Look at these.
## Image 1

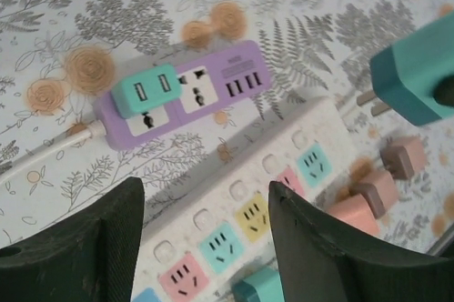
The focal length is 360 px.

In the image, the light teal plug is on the left.
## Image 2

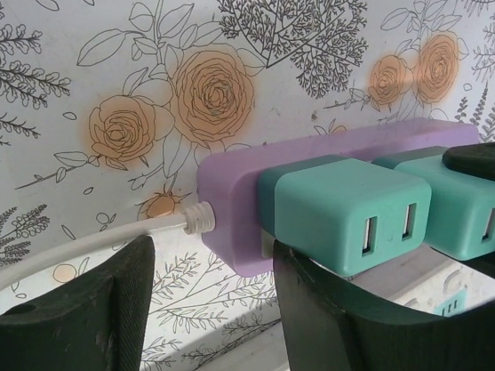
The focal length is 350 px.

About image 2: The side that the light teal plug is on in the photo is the right.
